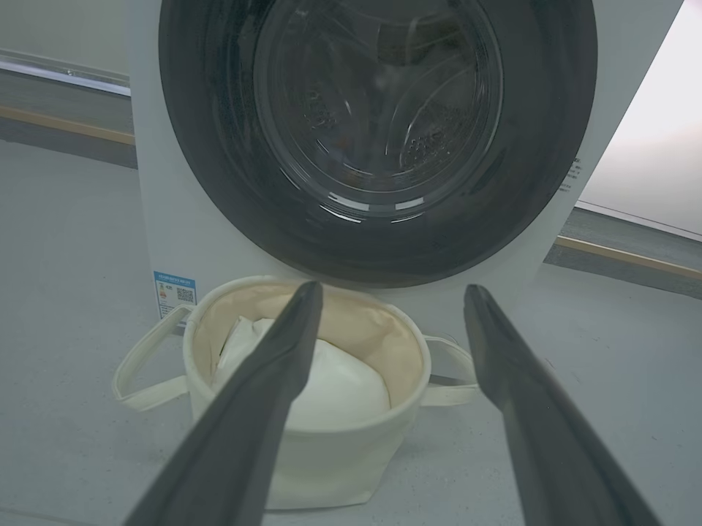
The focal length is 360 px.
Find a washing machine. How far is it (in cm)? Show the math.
Location: (373, 134)
Edge pixels: (139, 171), (591, 171)
Size in the image = 591 - 139 = 452 px
Actual size: about 60.7 cm
Depth = focal length * actual size / size in the image = 360 * 60.7 / 452 = 48.3 cm
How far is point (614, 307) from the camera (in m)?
1.151
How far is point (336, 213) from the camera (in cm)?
51.0
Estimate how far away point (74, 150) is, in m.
1.159
